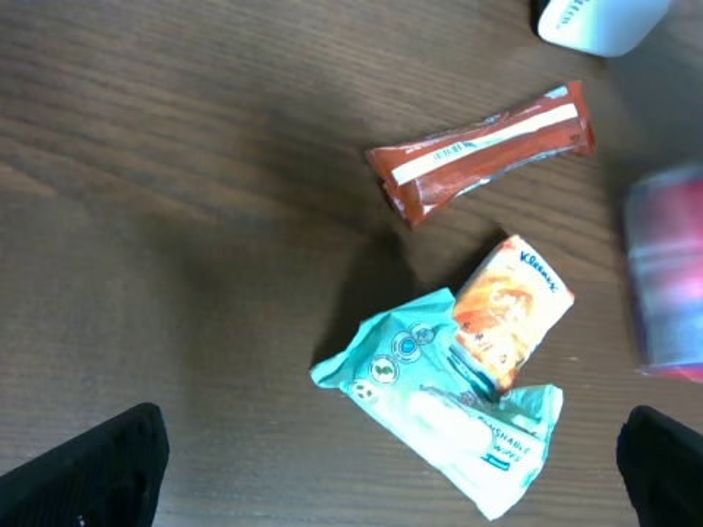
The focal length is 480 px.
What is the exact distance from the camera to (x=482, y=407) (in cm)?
21.3

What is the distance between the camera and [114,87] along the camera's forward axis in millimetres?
259

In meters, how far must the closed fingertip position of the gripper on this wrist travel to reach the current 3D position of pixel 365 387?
0.121

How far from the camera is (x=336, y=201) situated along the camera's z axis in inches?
10.66

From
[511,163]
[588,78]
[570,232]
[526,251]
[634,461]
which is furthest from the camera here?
[588,78]

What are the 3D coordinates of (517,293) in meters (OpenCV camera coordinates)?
(0.084, 0.015, 0.233)

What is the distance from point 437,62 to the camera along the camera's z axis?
31.6 centimetres

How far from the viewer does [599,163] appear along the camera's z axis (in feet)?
1.075

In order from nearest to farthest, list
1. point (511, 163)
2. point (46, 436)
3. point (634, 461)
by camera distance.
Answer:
point (634, 461) → point (46, 436) → point (511, 163)

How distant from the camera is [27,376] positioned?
0.704ft

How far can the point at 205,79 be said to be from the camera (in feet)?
0.895

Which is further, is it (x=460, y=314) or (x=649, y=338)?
(x=649, y=338)

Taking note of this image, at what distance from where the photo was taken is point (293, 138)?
275 millimetres

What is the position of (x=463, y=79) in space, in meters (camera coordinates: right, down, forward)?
(0.077, -0.125, 0.317)

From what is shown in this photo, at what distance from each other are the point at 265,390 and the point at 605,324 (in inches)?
8.38

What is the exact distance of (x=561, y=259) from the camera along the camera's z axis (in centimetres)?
29.6

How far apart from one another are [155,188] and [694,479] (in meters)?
0.246

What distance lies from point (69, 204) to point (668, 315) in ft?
1.100

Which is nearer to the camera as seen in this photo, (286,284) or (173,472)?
(173,472)

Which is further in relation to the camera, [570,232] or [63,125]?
[570,232]

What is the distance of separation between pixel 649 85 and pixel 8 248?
1.444ft

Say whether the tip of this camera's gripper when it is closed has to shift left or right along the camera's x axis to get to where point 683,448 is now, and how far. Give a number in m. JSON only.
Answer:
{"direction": "right", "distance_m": 0.047}

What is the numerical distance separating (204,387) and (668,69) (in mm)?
426

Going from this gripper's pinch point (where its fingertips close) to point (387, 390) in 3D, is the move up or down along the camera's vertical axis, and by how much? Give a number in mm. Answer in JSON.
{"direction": "down", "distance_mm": 22}

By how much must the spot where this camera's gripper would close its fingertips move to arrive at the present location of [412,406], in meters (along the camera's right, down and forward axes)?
(0.020, 0.029, 0.114)

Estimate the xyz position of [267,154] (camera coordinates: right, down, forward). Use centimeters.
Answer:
(-4.6, -6.1, 26.9)
